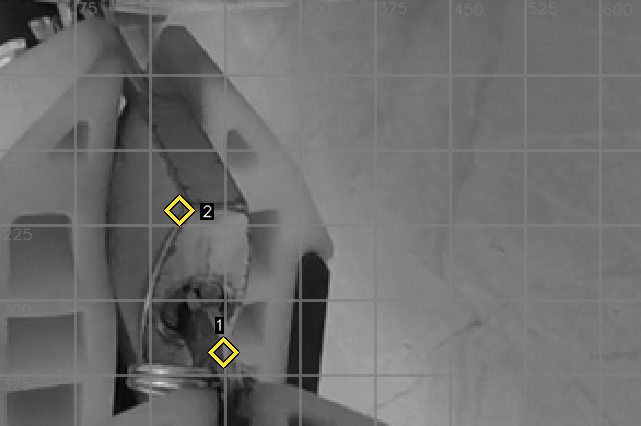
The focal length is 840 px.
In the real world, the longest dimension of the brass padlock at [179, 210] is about 33 millimeters.
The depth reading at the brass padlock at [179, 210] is 92 millimeters.
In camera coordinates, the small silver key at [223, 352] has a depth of 90 millimeters.
